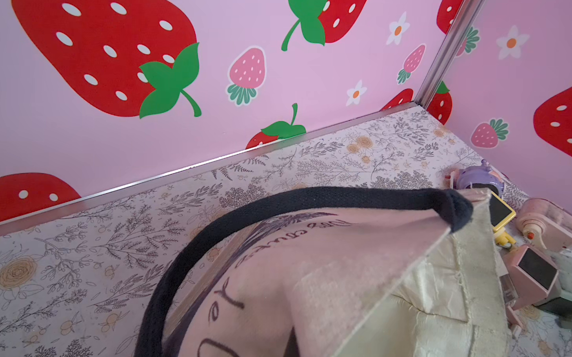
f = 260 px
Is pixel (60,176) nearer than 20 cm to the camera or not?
no
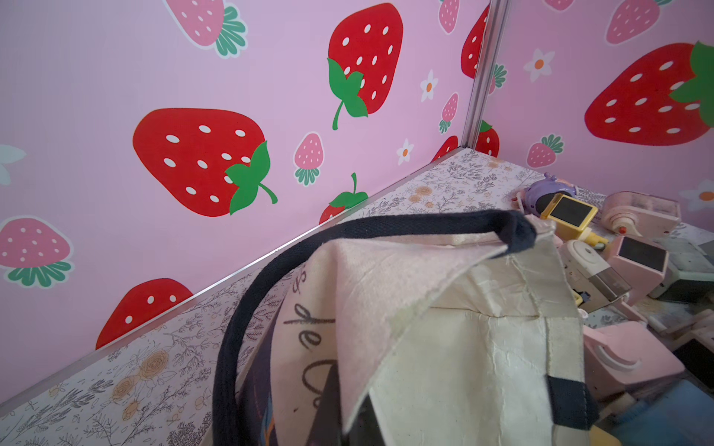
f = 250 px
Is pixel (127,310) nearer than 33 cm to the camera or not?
no
